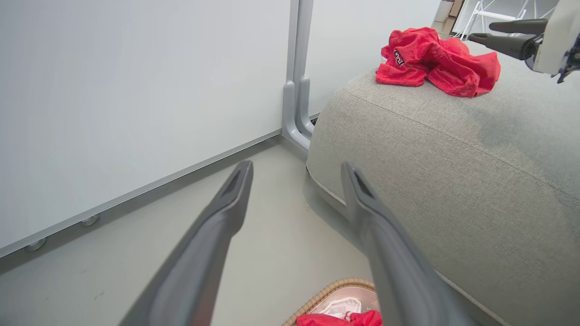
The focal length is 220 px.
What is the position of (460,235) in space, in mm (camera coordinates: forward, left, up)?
(312, -244, -113)

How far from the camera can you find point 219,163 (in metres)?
0.666

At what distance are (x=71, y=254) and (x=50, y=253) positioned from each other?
0.042 m

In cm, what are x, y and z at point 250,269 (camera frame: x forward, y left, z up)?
(44.0, 8.0, -22.5)

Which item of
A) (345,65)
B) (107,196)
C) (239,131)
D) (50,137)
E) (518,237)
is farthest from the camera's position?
(345,65)

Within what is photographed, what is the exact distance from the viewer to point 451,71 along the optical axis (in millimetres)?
348

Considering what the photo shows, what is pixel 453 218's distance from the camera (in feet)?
1.025

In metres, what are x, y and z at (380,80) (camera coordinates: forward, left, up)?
(0.390, -0.158, 0.135)

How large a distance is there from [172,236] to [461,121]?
1.861 feet

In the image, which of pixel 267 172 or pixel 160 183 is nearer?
pixel 160 183

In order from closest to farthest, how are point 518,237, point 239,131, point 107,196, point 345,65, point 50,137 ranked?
point 518,237 < point 50,137 < point 107,196 < point 239,131 < point 345,65

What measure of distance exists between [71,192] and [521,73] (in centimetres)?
84.9

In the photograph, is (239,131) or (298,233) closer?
(298,233)

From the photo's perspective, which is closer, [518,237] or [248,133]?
[518,237]

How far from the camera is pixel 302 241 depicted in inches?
19.73

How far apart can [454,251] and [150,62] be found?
0.581 m

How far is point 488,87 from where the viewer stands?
1.106 ft

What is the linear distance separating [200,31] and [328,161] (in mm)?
348

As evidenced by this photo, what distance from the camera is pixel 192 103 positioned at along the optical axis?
1.565 ft

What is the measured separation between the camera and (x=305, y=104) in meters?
0.711

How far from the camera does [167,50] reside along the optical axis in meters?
0.388

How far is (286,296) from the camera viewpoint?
409mm

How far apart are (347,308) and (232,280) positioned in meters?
0.218
